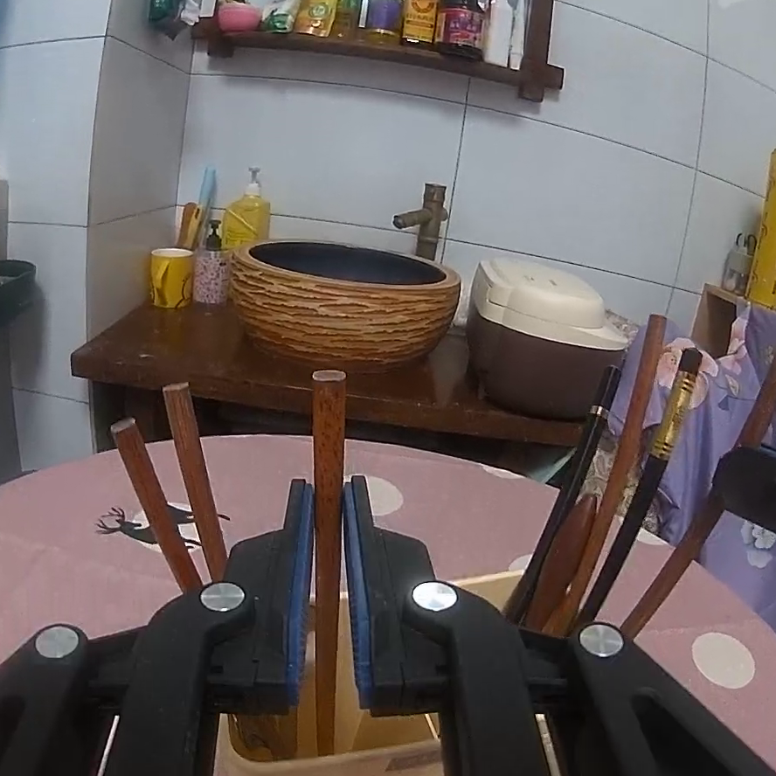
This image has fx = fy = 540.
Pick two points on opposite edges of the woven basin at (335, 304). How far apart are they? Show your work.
Physical span ≈ 34.2 cm
Edge pixels: (232, 291), (451, 321)
Span in pixels = √((451 - 232)² + (321 - 291)²) = 221 px
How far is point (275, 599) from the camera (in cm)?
8.2
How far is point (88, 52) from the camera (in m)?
0.652
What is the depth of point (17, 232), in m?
0.753
